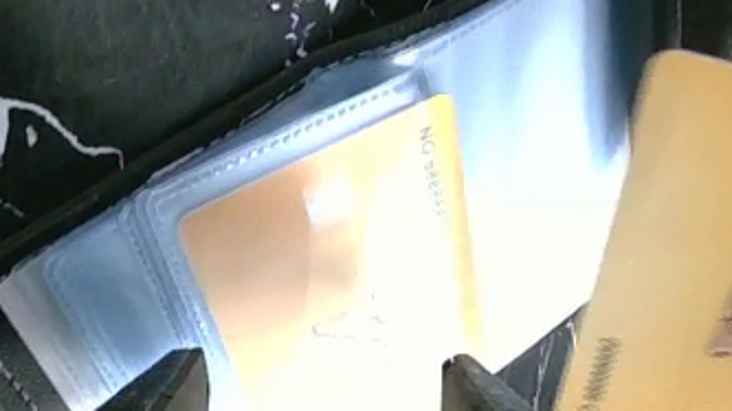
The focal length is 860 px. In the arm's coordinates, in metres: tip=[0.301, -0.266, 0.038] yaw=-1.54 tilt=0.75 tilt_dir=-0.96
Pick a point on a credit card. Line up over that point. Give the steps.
Credit card: pixel (724, 295)
Going straight down, the gripper lands at: (292, 348)
Offset right in the image ≈ 0.043 m
Offset up in the image ≈ 0.022 m
Image right, in the arm's axes = (cos(yaw), sin(yaw)) = (cos(-1.54), sin(-1.54)) = (0.031, -1.000)
Image up, in the arm's axes = (-sin(yaw), cos(yaw)) = (1.000, 0.031)
Move = offset right * image right + offset up * image up = 0.043 * (0.031, -1.000) + 0.022 * (1.000, 0.031) = (0.023, -0.042) m
Goal = tip + move = (0.301, -0.266) + (0.023, -0.042) = (0.324, -0.308) m
Distance to move = sqrt(0.023^2 + (-0.042)^2) = 0.048 m
Already lined up (within 0.02 m)? 0.048 >= 0.02, so no
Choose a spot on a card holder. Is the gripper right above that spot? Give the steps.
Card holder: pixel (526, 143)
Going straight down, the gripper lands at: (292, 348)
Offset right in the image ≈ 0.053 m
Offset up in the image ≈ 0.029 m
Image right, in the arm's axes = (cos(yaw), sin(yaw)) = (cos(-1.54), sin(-1.54)) = (0.031, -1.000)
Image up, in the arm's axes = (-sin(yaw), cos(yaw)) = (1.000, 0.031)
Move = offset right * image right + offset up * image up = 0.053 * (0.031, -1.000) + 0.029 * (1.000, 0.031) = (0.031, -0.052) m
Goal = tip + move = (0.301, -0.266) + (0.031, -0.052) = (0.332, -0.318) m
Distance to move = sqrt(0.031^2 + (-0.052)^2) = 0.061 m
Lined up (within 0.02 m)? 0.061 >= 0.02, so no
